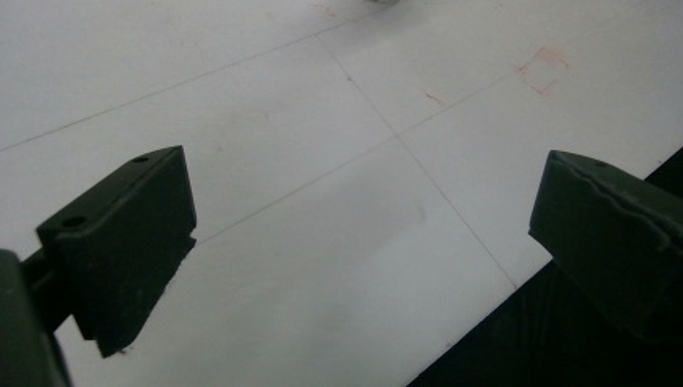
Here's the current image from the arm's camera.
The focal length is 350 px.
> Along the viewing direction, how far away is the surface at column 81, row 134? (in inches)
7.1in
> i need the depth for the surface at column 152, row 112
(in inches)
7.6in
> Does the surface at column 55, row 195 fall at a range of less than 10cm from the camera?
no
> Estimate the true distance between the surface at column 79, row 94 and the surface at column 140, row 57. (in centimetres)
3.9cm
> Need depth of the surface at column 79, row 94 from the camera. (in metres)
0.189m
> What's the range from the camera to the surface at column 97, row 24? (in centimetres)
21.0cm
